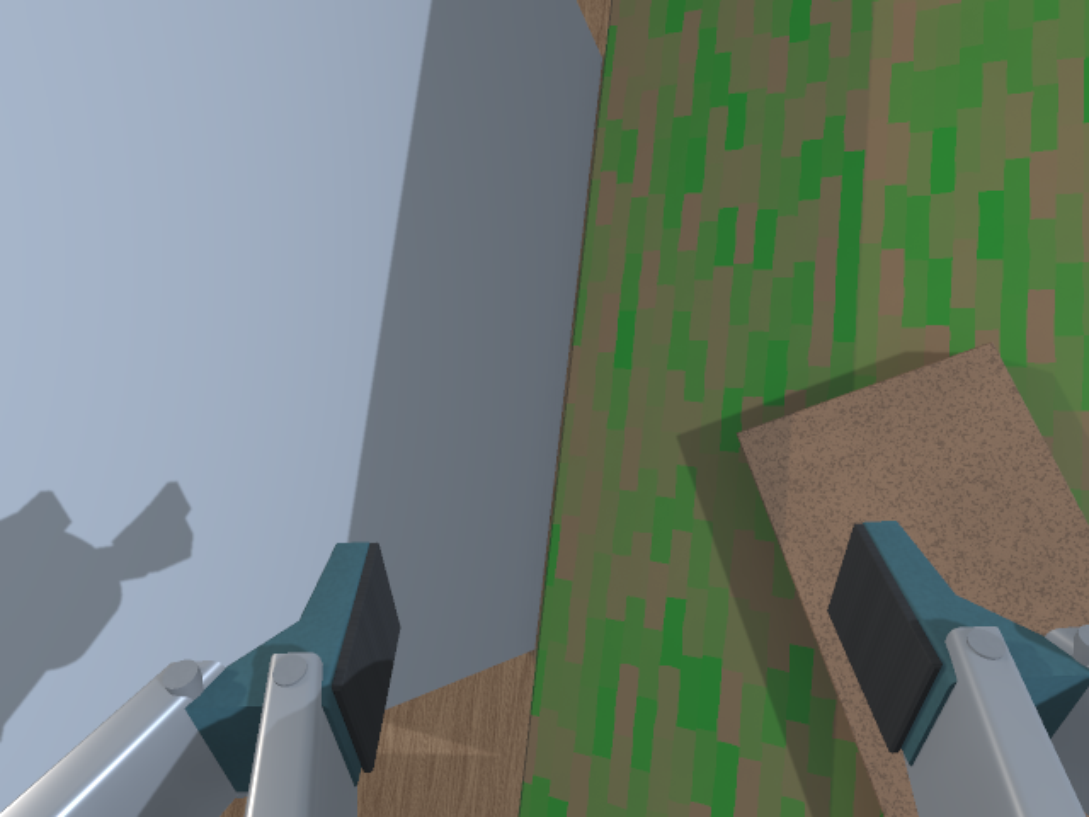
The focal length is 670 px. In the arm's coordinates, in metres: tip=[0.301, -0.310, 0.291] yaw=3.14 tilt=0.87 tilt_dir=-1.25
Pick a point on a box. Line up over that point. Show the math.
Box: pixel (945, 492)
Going straight down, the gripper lands at: (752, 548)
Error right in the picture ≈ 0.095 m
Error up in the picture ≈ 0.023 m
Picture right, in the arm's axes = (cos(yaw), sin(yaw)) = (cos(3.14), sin(3.14)) = (-1.000, 0.002)
Picture up, in the arm's axes = (-sin(yaw), cos(yaw)) = (-0.002, -1.000)
Move = error right × picture right + error up × picture up = 0.095 × (-1.000, 0.002) + 0.023 × (-0.002, -1.000) = (-0.095, -0.023) m
Goal = tip + move = (0.301, -0.310) + (-0.095, -0.023) = (0.206, -0.333) m
Length of the move = √((-0.095)² + (-0.023)²) = 0.098 m
Lined up before the move (within 0.02 m)? 0.098 ≥ 0.02, so no
